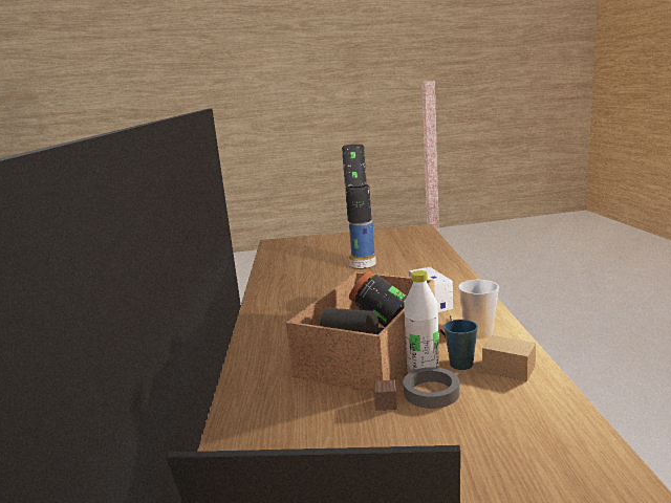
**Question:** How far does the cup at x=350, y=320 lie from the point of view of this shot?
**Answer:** It's 3.5 ft away.

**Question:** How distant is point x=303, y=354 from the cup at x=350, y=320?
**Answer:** Straight line: 0.4 ft.

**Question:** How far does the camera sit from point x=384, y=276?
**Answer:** 4.2 ft from the camera.

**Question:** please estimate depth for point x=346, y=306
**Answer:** About 4.2 ft from the camera.

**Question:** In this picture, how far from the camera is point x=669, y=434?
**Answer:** It's 6.2 ft away.

